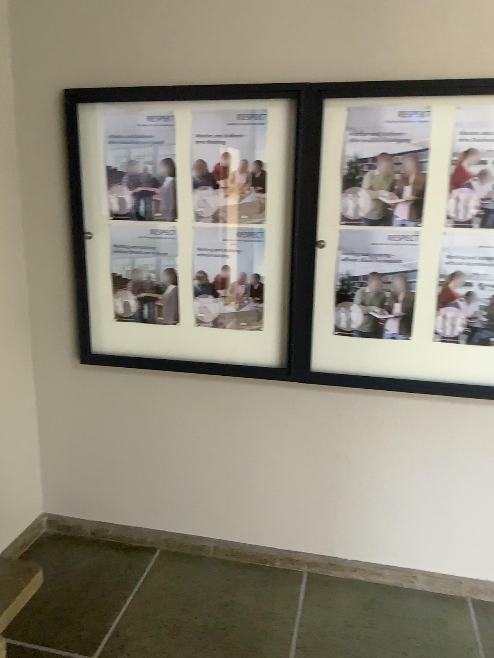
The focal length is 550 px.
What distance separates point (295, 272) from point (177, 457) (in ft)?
3.32

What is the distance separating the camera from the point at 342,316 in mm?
2160

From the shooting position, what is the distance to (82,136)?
2223 millimetres

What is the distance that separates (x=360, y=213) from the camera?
6.74ft

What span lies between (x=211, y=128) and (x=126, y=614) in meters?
1.91

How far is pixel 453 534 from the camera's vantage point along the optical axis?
2258 millimetres

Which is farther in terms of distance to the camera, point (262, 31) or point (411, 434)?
point (411, 434)

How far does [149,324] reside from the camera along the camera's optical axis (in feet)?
7.72

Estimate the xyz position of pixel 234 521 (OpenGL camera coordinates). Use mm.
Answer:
(-54, -908, -2479)

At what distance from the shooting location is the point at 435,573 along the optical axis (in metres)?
2.31

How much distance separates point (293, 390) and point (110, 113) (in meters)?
1.34

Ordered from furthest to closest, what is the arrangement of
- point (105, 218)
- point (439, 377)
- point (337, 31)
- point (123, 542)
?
point (123, 542)
point (105, 218)
point (439, 377)
point (337, 31)

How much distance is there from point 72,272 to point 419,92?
1.55 meters

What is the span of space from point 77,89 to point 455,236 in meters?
1.58

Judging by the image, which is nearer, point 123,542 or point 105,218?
point 105,218

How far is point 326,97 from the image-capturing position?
1974mm

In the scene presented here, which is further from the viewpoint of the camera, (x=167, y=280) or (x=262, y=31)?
(x=167, y=280)

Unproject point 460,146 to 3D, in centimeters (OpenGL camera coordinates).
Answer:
(76, 62, -193)

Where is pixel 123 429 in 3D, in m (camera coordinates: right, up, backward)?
(-0.56, -0.49, -2.50)

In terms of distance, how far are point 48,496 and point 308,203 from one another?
186 cm

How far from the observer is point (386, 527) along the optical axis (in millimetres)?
2318

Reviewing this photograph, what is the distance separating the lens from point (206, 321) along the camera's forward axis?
2295 millimetres

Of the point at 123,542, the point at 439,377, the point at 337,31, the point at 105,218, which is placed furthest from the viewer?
the point at 123,542
